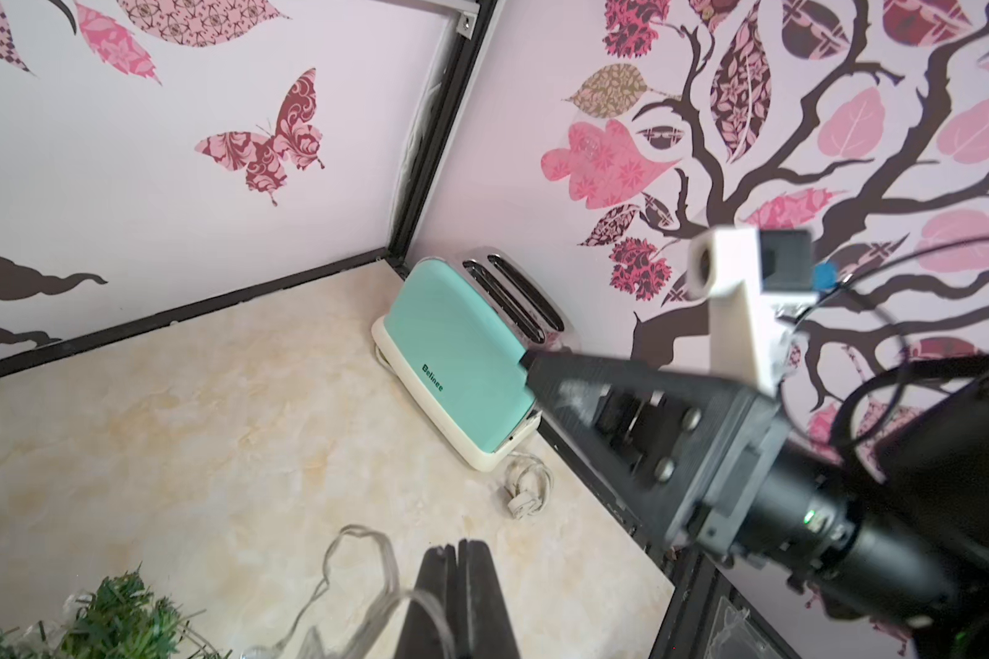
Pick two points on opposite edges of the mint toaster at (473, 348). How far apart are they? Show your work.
Physical size ~ 23.8 cm
Endpoints: (416, 401), (538, 289)
Size in pixels = sqrt((538 - 416)**2 + (401 - 289)**2) = 166 px
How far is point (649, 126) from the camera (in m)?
0.526
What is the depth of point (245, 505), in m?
0.467
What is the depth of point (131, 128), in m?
0.442
